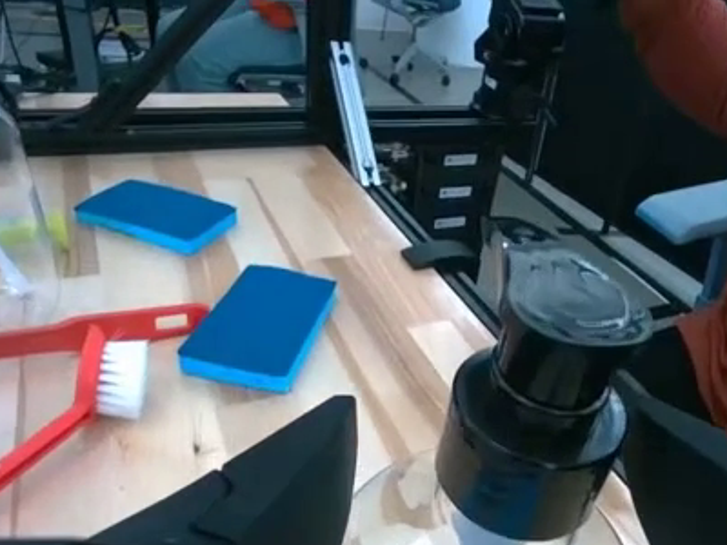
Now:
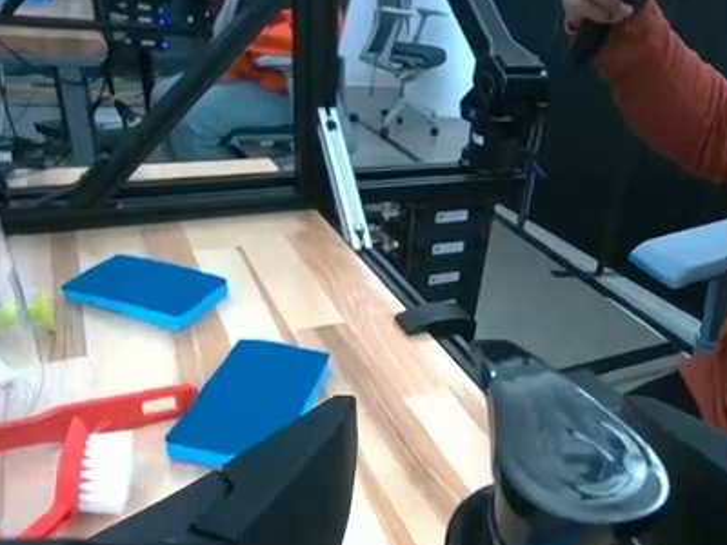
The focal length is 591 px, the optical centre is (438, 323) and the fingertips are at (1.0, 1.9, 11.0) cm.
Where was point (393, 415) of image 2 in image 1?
[396, 342]
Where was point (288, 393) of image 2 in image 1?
[295, 317]
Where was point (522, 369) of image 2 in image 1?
[534, 244]
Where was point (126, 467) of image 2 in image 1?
[141, 377]
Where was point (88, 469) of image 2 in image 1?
[106, 373]
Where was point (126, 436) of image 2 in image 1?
[141, 346]
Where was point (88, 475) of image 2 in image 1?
[106, 378]
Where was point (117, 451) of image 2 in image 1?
[133, 359]
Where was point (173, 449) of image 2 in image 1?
[185, 362]
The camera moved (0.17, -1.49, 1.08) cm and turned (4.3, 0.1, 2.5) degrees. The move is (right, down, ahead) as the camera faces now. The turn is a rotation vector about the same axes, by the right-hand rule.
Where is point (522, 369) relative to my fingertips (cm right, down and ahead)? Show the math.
In image 1: (534, 244)
Lens distortion: small
Without the rotation = (534, 244) rotated by (-4.3, -0.1, -2.5) degrees = (530, 285)
Shift in y = 285 - 369 = -84 px
Pixels from centre = 285 - 323 = -38 px
Depth = (focal length × move down - pixels from centre × move ahead) / shift = (591 × (-1.49) - (-38) × 1.08) / (-84) = (-880.59 - (-41.04)) / (-84) = -839.55 / (-84) = 10.0 cm
Right of the camera = (x - centre x) × depth / focal length = (522 - 438) × 10.0 / 591 = 1.4 cm
Down from the camera = (y - centre y) × depth / focal length = (369 - 323) × 10.0 / 591 = 0.8 cm
From the fingertips = (right, down, depth) - fingertips = (1.4, 0.8, 10.0) - (1.0, 1.9, 11.0) = (0.4, -1.1, -1.0) cm
Is that point where the fingertips would close? maybe
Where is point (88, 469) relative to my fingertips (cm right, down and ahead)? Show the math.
In image 1: (106, 373)
Lens distortion: small
Without the rotation = (106, 373) rotated by (-4.3, -0.1, -2.5) degrees = (105, 433)
Shift in y = 433 - 469 = -36 px
Pixels from centre = 433 - 323 = 110 px
Depth = (focal length × move down - pixels from centre × move ahead) / shift = (591 × (-1.49) - 110 × 1.08) / (-36) = (-880.59 - 118.8) / (-36) = -999.39 / (-36) = 27.8 cm
Right of the camera ≈ -16.7 cm
Down from the camera ≈ 7.0 cm
From the fingertips = (right, down, depth) - fingertips = (-16.7, 7.0, 27.8) - (1.0, 1.9, 11.0) = (-17.7, 5.1, 16.8) cm
Is that point where the fingertips would close? no
